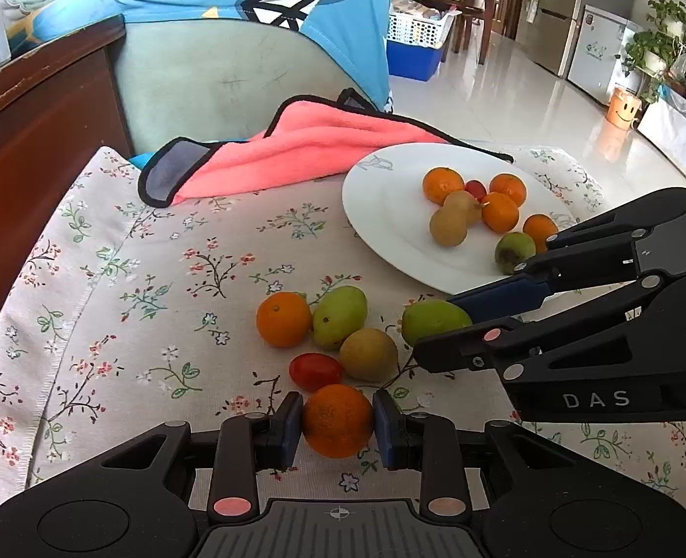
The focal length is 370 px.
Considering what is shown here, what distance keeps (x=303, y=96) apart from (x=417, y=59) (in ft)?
4.896

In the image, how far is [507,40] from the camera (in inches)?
122.35

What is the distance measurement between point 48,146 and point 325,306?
10.80 inches

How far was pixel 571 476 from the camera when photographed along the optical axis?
5.8cm

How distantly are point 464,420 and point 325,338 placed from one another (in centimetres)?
8.5

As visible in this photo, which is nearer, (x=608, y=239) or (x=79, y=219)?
(x=608, y=239)

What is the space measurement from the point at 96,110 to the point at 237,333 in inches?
11.80

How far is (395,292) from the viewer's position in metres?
0.229

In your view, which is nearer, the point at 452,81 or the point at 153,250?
the point at 153,250

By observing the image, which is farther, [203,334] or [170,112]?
[170,112]

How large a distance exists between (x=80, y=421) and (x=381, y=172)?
0.953 ft

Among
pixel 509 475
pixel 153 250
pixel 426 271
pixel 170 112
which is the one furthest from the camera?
pixel 170 112

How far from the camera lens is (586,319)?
9.7 centimetres

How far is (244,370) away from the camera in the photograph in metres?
0.188

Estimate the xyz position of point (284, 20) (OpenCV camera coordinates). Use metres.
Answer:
(-0.058, -0.266, 0.305)

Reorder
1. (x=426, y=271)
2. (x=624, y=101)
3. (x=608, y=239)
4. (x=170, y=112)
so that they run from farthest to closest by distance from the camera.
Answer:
(x=624, y=101) > (x=170, y=112) > (x=426, y=271) > (x=608, y=239)

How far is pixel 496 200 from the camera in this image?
0.259 meters

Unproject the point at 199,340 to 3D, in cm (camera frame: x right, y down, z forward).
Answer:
(-8.3, 3.4, 20.0)

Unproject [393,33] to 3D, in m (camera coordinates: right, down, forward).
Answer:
(0.234, -1.152, 1.423)

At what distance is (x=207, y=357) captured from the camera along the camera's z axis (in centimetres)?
19.2

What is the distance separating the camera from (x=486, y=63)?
2082 millimetres

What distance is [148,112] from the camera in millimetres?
366

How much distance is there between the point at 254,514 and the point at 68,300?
24.3cm
